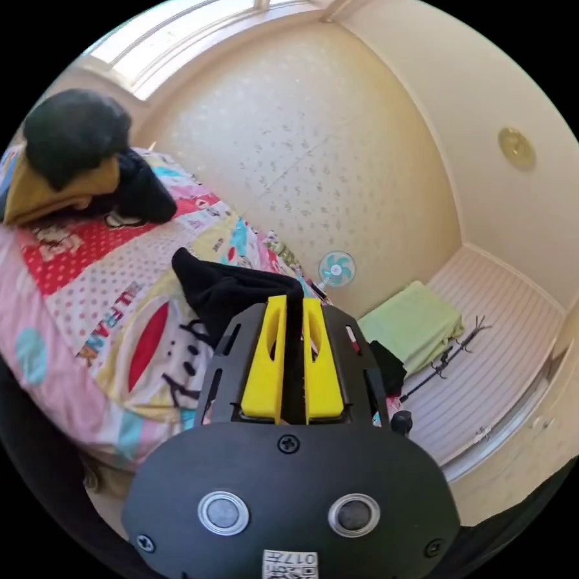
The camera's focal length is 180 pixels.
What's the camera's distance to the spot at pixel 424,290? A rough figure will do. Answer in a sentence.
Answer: I'd say 2.2 meters.
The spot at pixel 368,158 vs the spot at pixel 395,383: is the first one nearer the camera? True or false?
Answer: false
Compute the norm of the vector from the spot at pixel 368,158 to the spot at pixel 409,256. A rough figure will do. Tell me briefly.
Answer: Around 1.4 meters, point to point.
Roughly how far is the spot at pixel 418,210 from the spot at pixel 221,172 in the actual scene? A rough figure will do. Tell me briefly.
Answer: Approximately 2.3 meters.
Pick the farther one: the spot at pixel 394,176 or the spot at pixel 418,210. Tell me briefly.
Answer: Farther: the spot at pixel 418,210
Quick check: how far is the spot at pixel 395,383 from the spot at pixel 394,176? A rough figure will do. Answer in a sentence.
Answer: It comes to 2.0 meters.
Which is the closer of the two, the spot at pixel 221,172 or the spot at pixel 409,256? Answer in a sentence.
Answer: The nearer one is the spot at pixel 221,172.
